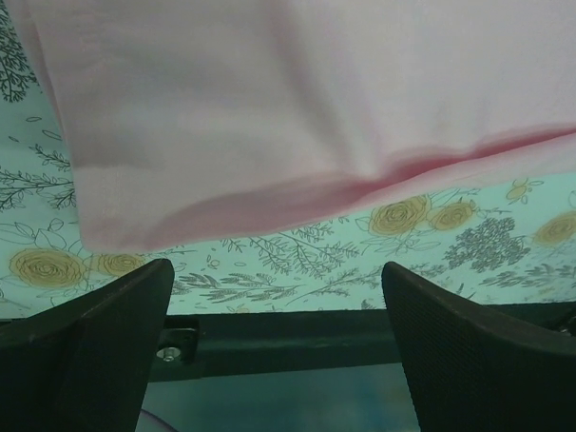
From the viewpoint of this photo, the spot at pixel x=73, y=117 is 152 mm away.
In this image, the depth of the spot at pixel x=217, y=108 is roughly 163 mm.
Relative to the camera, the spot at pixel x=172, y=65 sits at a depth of 145 mm.
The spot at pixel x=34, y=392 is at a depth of 65 mm.
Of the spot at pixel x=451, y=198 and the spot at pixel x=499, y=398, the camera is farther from the spot at pixel x=451, y=198.
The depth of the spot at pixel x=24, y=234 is 191 mm.
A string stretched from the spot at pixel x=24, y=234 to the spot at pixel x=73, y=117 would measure 81 mm.
